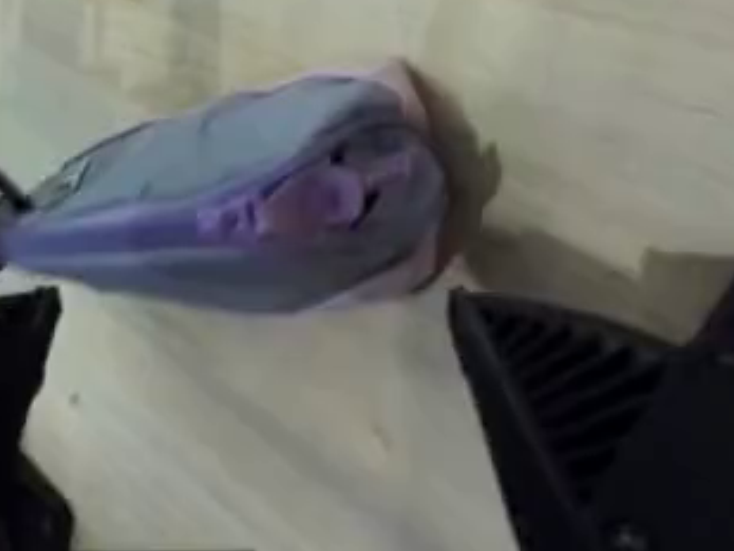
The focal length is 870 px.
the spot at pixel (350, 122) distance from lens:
26.7 cm
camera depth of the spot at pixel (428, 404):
32.6 cm
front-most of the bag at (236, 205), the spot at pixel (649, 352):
The spot at pixel (649, 352)
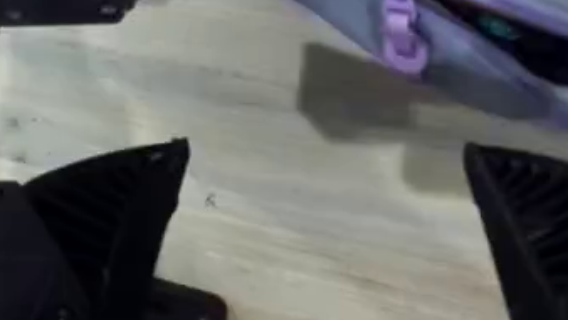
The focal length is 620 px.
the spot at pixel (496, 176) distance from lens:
16.0 cm
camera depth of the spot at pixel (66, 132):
41.8 cm
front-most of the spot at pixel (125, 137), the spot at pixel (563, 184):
The spot at pixel (563, 184)
